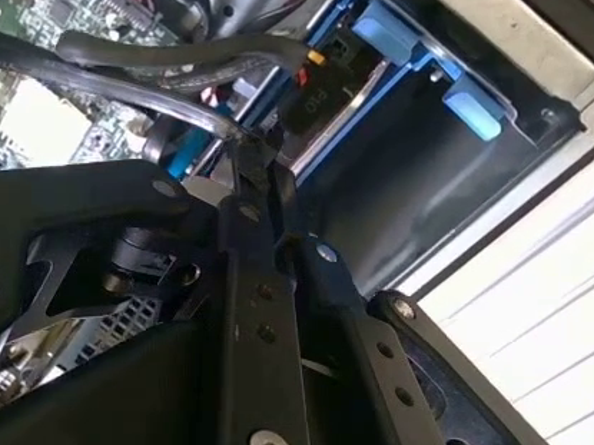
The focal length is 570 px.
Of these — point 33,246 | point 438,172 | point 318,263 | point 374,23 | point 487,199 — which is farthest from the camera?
point 438,172

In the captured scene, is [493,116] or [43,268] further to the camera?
[493,116]

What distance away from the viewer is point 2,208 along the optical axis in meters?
0.078

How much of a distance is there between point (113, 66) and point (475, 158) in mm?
119

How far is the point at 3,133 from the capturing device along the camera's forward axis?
1.043ft

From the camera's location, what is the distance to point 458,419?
0.103m

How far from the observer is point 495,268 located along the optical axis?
1.161ft

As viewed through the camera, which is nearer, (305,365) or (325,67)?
(305,365)

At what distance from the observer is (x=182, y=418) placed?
0.234 feet

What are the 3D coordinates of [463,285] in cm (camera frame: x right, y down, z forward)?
(10.1, 3.9, 36.3)

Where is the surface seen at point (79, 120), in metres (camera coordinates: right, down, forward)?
(-0.125, -0.059, 0.313)

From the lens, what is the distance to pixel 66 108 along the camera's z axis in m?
0.309

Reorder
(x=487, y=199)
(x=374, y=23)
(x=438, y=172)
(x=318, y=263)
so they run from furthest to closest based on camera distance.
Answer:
(x=438, y=172) > (x=487, y=199) > (x=374, y=23) > (x=318, y=263)

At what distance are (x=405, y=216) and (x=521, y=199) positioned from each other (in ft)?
0.188

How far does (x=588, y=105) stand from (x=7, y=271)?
131mm

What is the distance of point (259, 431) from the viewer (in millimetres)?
66

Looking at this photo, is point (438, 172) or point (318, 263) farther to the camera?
point (438, 172)

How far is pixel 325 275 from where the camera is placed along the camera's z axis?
114 mm

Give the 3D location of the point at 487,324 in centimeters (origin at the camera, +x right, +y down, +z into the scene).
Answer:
(11.9, 6.4, 37.3)

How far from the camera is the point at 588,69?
135 millimetres

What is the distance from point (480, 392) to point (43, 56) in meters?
0.122

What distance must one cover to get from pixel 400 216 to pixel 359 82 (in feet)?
0.224

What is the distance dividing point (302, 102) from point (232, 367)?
9.7 cm
